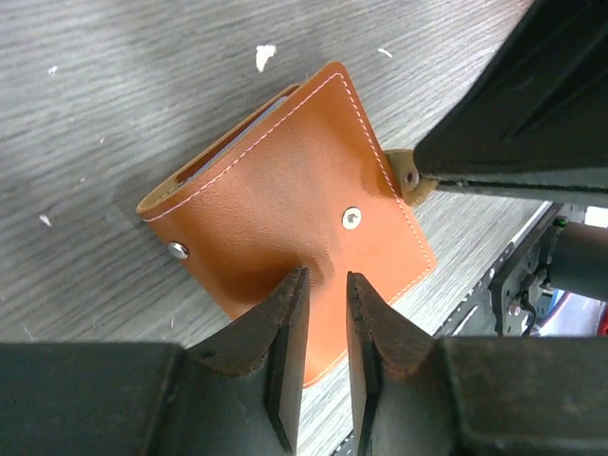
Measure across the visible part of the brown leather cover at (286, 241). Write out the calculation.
Physical span: about 7.7 cm
Edges: (217, 300), (385, 158)
Apparent span = sqrt((385 - 217)^2 + (300 - 158)^2) = 220 px
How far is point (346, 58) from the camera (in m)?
0.16
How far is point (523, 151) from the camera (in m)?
0.12
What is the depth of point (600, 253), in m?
0.33
